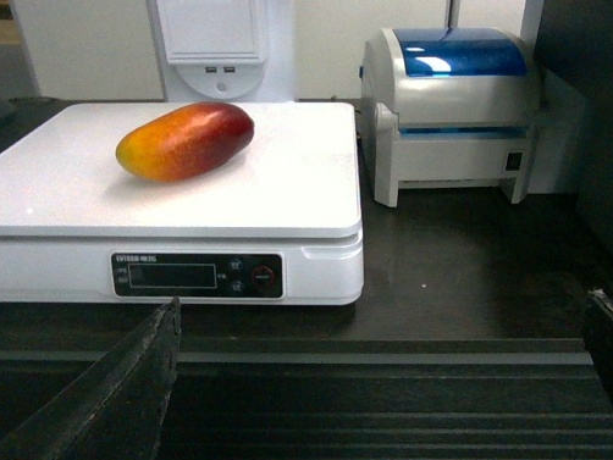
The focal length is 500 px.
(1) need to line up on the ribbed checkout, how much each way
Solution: right: 0.03 m, then down: 0.29 m
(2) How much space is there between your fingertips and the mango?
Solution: about 0.34 m
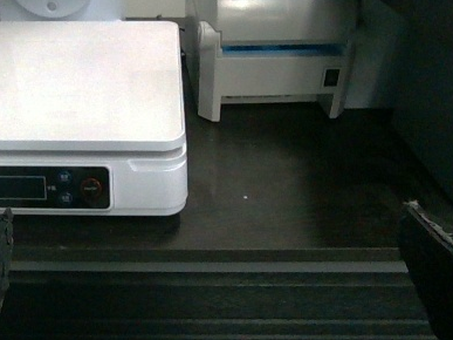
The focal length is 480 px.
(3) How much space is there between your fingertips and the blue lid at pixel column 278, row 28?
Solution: about 0.43 m
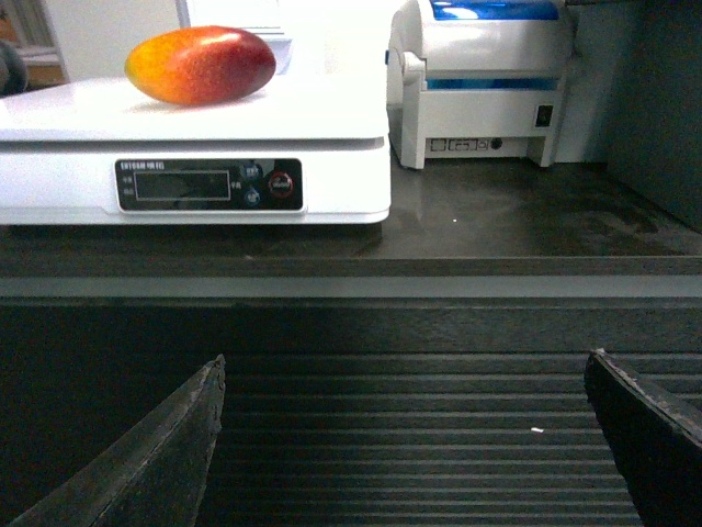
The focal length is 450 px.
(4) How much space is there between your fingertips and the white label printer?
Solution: about 0.43 m
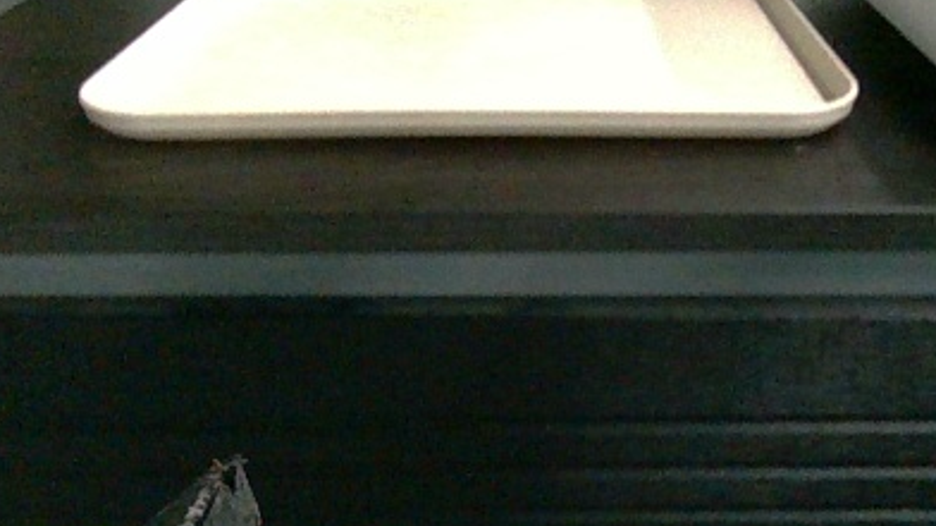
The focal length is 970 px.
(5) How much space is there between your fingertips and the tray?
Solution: about 0.38 m
